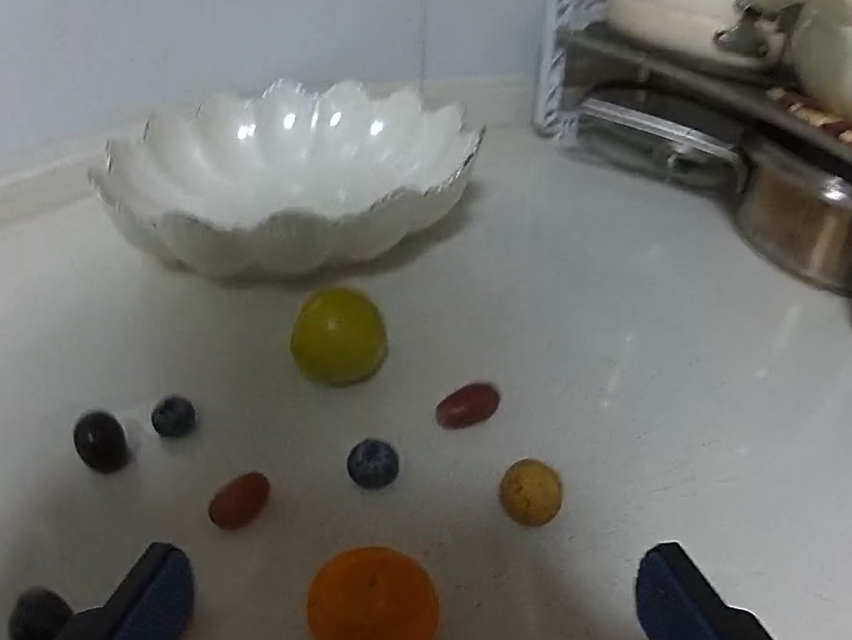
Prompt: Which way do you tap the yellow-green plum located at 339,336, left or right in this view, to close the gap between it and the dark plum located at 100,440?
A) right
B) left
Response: B

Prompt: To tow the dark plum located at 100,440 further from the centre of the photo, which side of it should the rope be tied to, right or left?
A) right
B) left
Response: B

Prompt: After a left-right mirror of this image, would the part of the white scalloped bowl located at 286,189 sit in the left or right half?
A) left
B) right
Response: B

